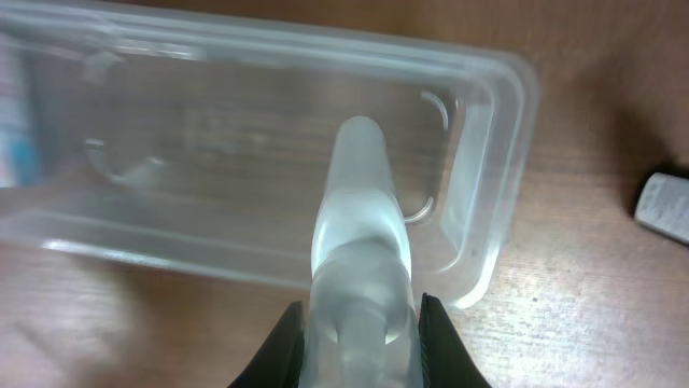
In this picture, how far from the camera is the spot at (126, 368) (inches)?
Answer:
Roughly 13.8 inches from the viewpoint.
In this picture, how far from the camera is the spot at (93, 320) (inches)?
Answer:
Roughly 13.4 inches from the viewpoint.
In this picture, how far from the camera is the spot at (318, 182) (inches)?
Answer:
Roughly 11.2 inches from the viewpoint.
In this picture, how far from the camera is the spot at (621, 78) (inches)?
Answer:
Roughly 9.7 inches from the viewpoint.
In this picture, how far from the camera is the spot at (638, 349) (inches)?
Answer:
Roughly 11.6 inches from the viewpoint.
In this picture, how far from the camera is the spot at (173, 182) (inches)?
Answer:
Roughly 11.7 inches from the viewpoint.
